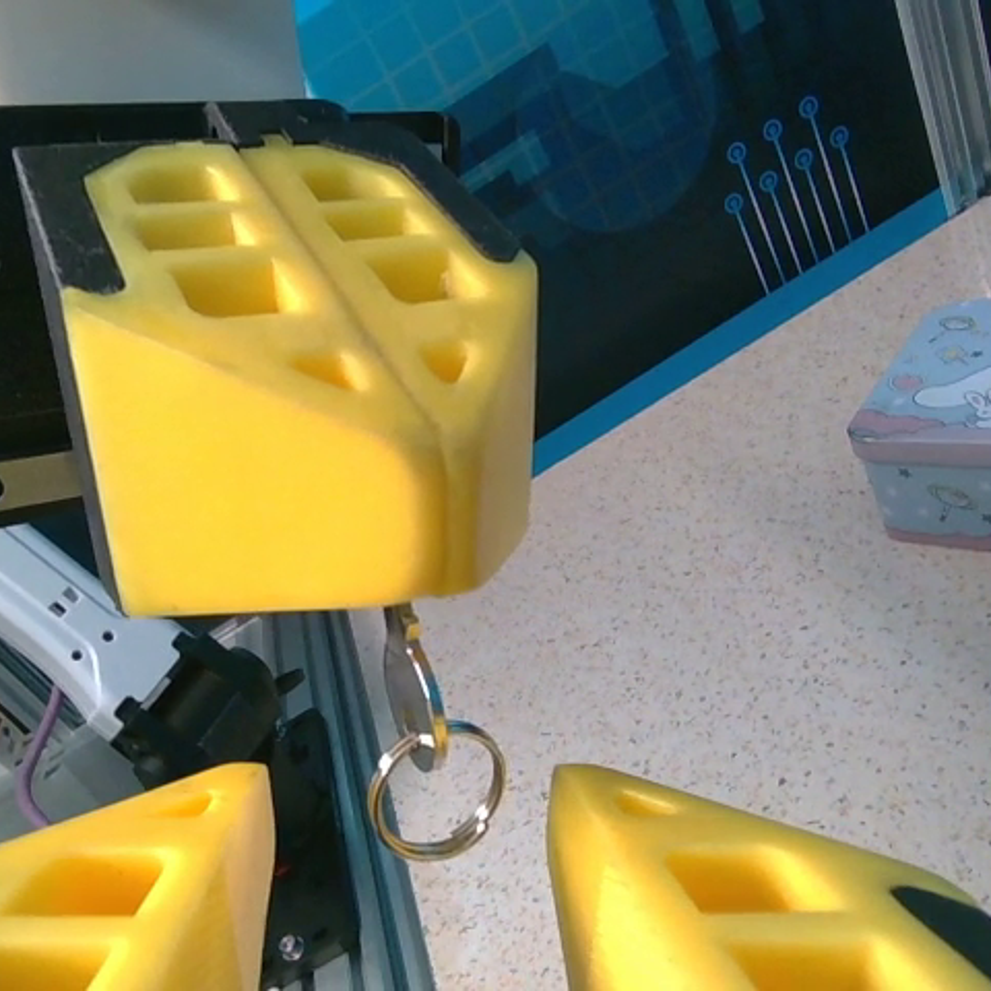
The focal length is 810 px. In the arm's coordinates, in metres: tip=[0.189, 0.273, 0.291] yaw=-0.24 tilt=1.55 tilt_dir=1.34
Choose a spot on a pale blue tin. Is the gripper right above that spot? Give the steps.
Pale blue tin: pixel (956, 438)
Going straight down, the gripper lands at: (409, 804)
Error right in the image ≈ 0.194 m
Error up in the image ≈ 0.288 m
Image right, in the arm's axes = (cos(yaw), sin(yaw)) = (cos(-0.24), sin(-0.24)) = (0.971, -0.238)
Image up, in the arm's axes = (-sin(yaw), cos(yaw)) = (0.238, 0.971)
Move = error right · image right + error up · image up = 0.194 · (0.971, -0.238) + 0.288 · (0.238, 0.971) = (0.257, 0.233) m
Target = tip + move = (0.189, 0.273) + (0.257, 0.233) = (0.446, 0.506) m
Distance to move = √(0.257² + 0.233²) = 0.347 m
Lined up (within 0.02 m)? 0.347 ≥ 0.02, so no
